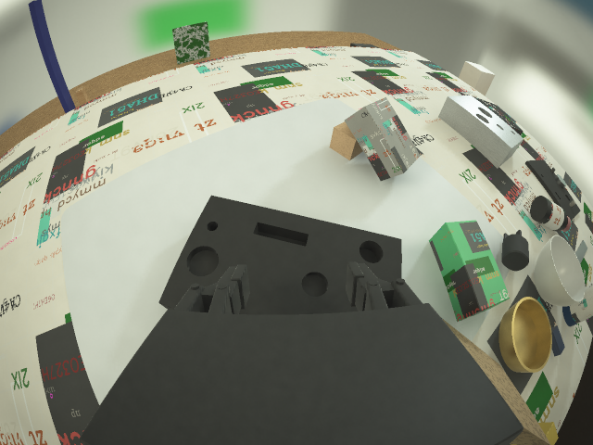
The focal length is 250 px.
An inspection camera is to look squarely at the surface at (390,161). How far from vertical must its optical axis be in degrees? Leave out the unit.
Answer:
89
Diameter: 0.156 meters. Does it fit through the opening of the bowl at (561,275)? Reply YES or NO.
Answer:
NO
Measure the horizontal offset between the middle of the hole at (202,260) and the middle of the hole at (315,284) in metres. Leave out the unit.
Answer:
0.087
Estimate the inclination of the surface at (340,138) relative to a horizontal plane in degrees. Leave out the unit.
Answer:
89
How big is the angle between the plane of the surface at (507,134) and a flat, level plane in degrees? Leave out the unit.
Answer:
0
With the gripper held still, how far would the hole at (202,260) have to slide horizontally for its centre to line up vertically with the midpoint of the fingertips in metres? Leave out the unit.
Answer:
0.074
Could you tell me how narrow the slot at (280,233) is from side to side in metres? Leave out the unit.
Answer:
0.012
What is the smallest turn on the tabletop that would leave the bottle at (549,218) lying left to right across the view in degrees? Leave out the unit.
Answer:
16
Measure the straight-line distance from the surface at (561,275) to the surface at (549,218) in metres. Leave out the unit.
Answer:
0.101
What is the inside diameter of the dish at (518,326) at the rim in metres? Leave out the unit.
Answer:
0.082
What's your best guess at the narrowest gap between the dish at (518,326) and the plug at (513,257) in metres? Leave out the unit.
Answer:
0.042
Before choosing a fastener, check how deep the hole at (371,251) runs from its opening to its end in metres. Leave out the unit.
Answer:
0.014
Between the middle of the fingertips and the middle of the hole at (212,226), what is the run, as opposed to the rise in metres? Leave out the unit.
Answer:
0.086
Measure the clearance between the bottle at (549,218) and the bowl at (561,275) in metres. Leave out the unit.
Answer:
0.064
